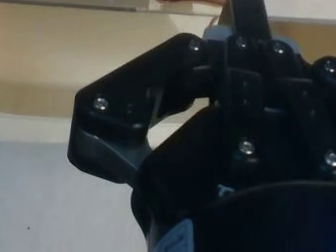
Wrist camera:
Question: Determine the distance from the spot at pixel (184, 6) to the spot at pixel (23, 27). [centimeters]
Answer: 27.0 centimeters.

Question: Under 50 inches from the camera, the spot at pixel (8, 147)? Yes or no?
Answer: Yes.

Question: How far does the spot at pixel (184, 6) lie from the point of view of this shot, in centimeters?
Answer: 32.2 centimeters.

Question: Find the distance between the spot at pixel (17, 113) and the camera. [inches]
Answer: 17.1 inches.

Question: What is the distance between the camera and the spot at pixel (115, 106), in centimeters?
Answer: 15.7 centimeters.

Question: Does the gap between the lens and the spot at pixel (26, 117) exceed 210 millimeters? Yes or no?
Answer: Yes.

